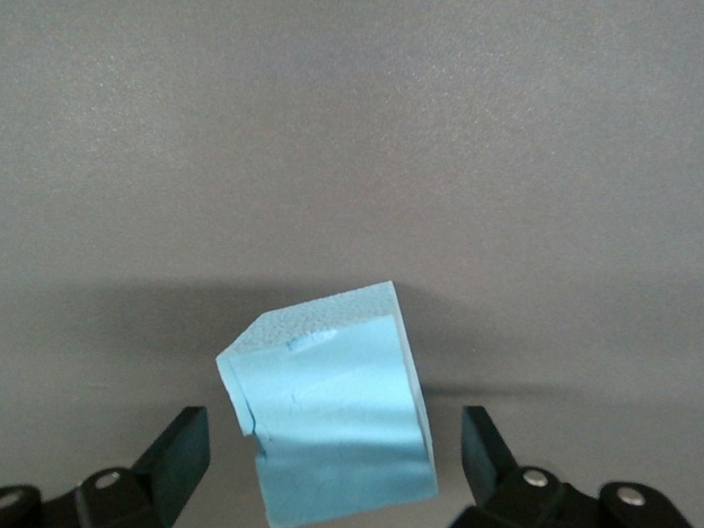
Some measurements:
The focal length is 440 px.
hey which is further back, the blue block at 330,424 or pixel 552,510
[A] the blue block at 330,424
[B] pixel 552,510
A

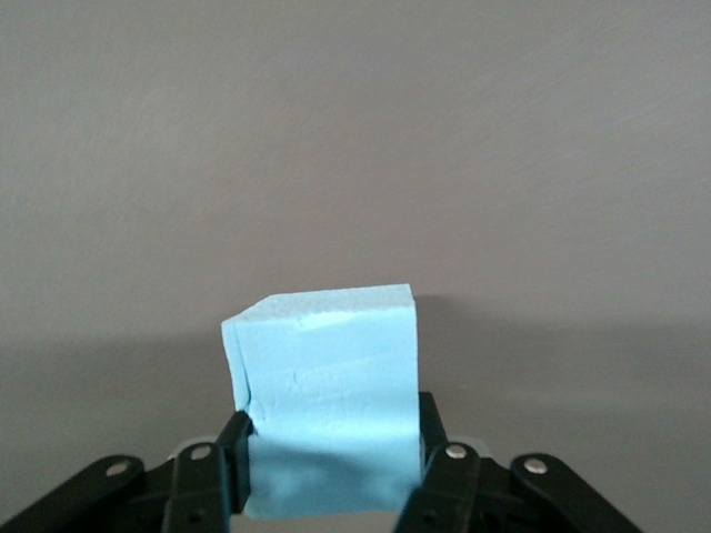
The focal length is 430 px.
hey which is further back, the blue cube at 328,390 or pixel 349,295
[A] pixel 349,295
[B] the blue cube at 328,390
A

